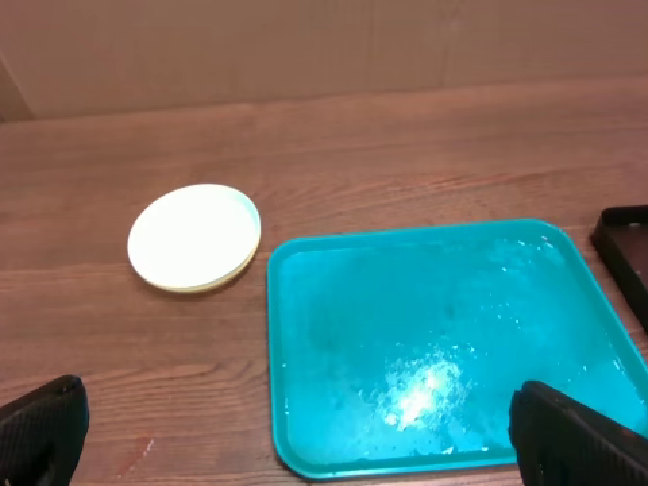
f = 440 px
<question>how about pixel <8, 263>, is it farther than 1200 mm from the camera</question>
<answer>no</answer>
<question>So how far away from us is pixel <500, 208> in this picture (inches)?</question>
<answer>26.2 in</answer>
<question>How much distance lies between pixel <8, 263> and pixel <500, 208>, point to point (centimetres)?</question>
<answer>72.5 cm</answer>
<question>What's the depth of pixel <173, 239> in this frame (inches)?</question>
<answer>24.4 in</answer>
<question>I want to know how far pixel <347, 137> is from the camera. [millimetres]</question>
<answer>778 mm</answer>
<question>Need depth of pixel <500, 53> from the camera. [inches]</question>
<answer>33.0 in</answer>
